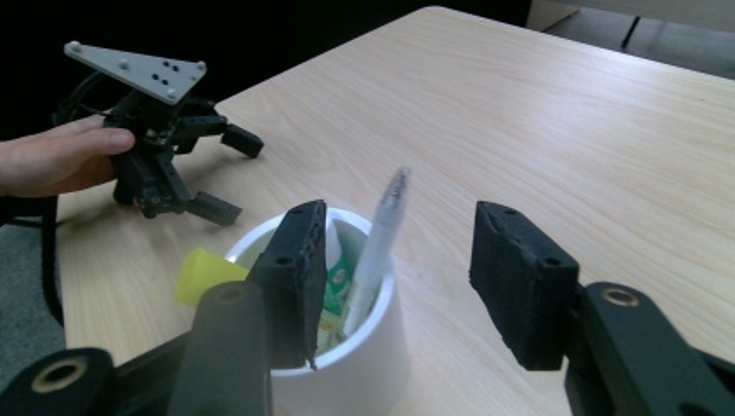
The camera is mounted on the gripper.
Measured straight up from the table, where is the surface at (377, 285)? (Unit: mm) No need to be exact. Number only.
91
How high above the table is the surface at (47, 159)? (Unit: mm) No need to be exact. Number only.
95
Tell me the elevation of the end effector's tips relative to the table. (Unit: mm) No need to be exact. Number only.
145
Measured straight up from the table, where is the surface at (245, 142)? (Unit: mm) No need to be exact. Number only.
24
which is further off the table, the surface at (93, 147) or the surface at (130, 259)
surface at (93, 147)
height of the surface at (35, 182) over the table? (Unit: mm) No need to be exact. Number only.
79
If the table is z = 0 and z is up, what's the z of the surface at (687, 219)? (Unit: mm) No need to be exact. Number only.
0
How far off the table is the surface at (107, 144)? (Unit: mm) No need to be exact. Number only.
95
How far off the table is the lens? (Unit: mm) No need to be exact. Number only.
231
